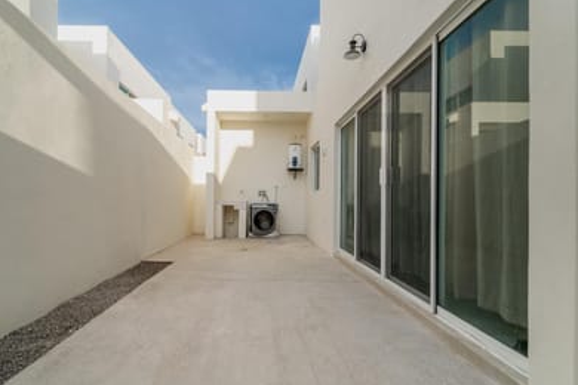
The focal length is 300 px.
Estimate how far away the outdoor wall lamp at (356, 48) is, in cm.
323.8
